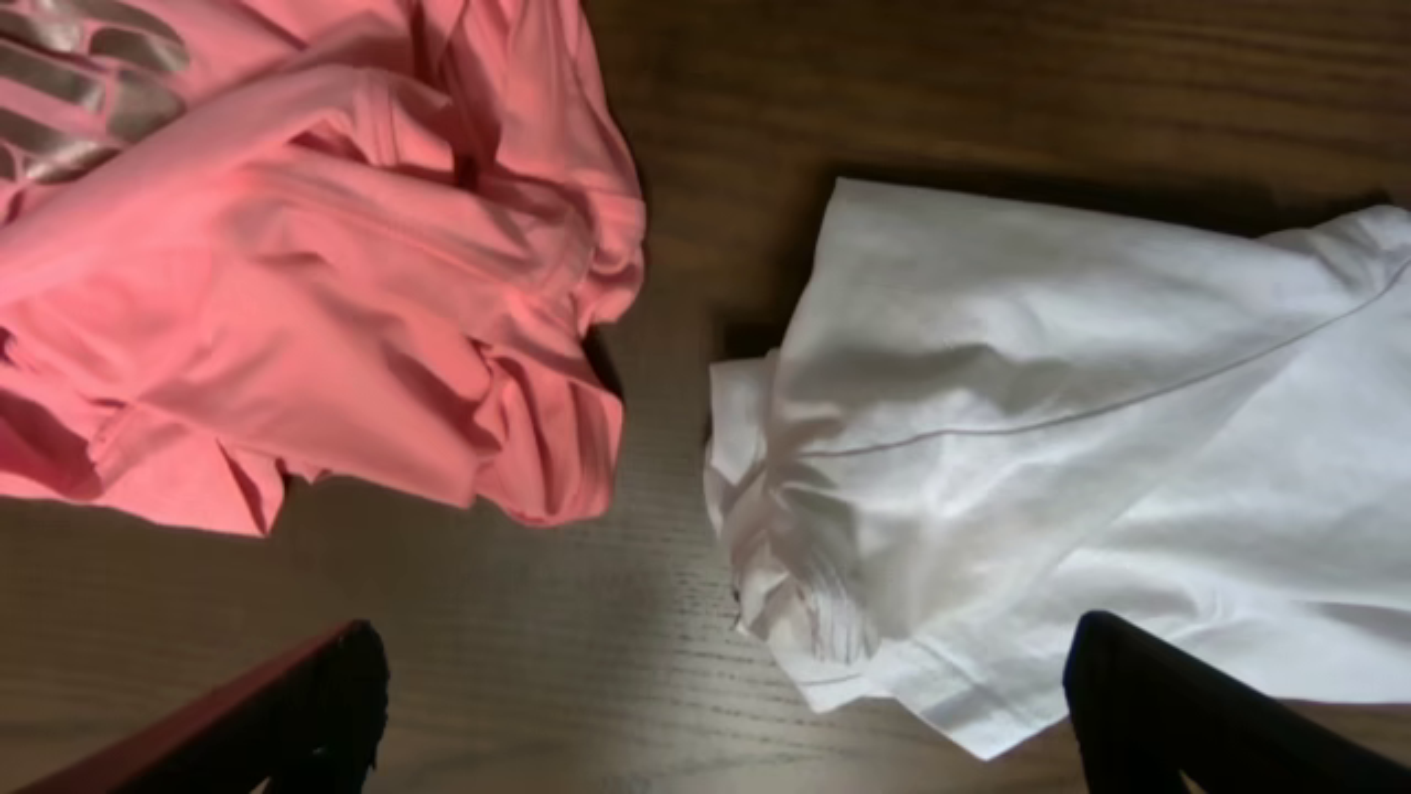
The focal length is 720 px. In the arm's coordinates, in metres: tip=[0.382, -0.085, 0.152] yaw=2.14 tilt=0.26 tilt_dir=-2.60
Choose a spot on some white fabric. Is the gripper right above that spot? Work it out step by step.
White fabric: at (1065, 422)
Spot straight below the gripper: (705, 405)
Offset right in the picture: about 0.106 m
Offset up in the picture: about 0.004 m
Picture right, in the arm's axes = (cos(yaw), sin(yaw)) = (cos(2.14), sin(2.14)) = (-0.539, 0.842)
Picture up, in the arm's axes = (-sin(yaw), cos(yaw)) = (-0.842, -0.539)
Move = offset right * picture right + offset up * picture up = 0.106 * (-0.539, 0.842) + 0.004 * (-0.842, -0.539) = (-0.061, 0.087) m
Goal = tip + move = (0.382, -0.085) + (-0.061, 0.087) = (0.321, 0.002) m
Distance to move = sqrt((-0.061)^2 + 0.087^2) = 0.106 m
Lined up (within 0.02 m)? 0.106 >= 0.02, so no
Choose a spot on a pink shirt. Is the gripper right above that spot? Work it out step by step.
Pink shirt: at (305, 287)
Spot straight below the gripper: (705, 405)
Offset right in the picture: about -0.113 m
Offset up in the picture: about 0.042 m
Picture right, in the arm's axes = (cos(yaw), sin(yaw)) = (cos(2.14), sin(2.14)) = (-0.539, 0.842)
Picture up, in the arm's axes = (-sin(yaw), cos(yaw)) = (-0.842, -0.539)
Move = offset right * picture right + offset up * picture up = -0.113 * (-0.539, 0.842) + 0.042 * (-0.842, -0.539) = (0.026, -0.118) m
Goal = tip + move = (0.382, -0.085) + (0.026, -0.118) = (0.408, -0.203) m
Distance to move = sqrt(0.026^2 + (-0.118)^2) = 0.121 m
Lined up (within 0.02 m)? 0.121 >= 0.02, so no
